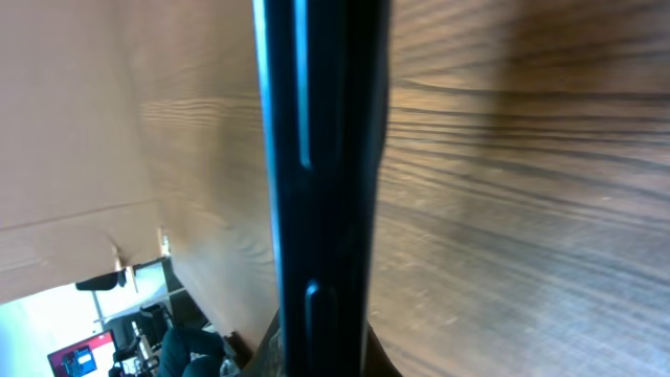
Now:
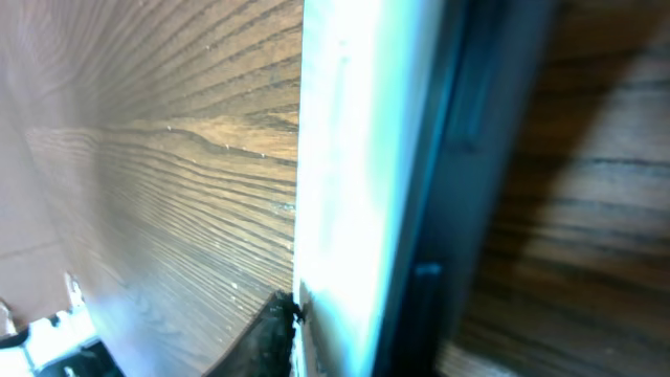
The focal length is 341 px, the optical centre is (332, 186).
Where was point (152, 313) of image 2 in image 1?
[254, 248]
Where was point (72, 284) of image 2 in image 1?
[163, 237]
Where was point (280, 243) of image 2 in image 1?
[396, 168]
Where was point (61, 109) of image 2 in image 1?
[192, 84]
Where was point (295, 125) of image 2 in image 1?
[423, 84]
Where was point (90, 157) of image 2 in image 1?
[216, 121]
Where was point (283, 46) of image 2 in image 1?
[421, 34]
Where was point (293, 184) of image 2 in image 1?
[414, 125]
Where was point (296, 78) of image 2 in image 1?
[428, 54]
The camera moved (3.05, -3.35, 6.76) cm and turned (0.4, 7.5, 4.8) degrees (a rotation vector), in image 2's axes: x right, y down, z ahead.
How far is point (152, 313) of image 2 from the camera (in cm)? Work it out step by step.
Match in image 1: (254, 248)
Lens distortion: small
Corrected for the turn = (254, 248) rotated by (-0.4, -7.5, -4.8) degrees = (211, 261)
Parallax in x = 211 - 152 = 59 px
Pixels from centre = 211 - 332 = -121 px
Depth = (focal length · move right - pixels from centre · move ahead) / parallax = (341 · 3.05 - (-121) · 6.76) / 59 = (1040.05 - (-817.96)) / 59 = 1858.01 / 59 = 31.5 cm
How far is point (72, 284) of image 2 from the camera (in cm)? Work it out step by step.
Match in image 1: (163, 237)
Lens distortion: small
Corrected for the turn = (163, 237) rotated by (-0.4, -7.5, -4.8) degrees = (109, 261)
Parallax in x = 109 - 72 = 37 px
Pixels from centre = 109 - 332 = -223 px
Depth = (focal length · move right - pixels from centre · move ahead) / parallax = (341 · 3.05 - (-223) · 6.76) / 37 = (1040.05 - (-1507.48)) / 37 = 2547.53 / 37 = 68.9 cm
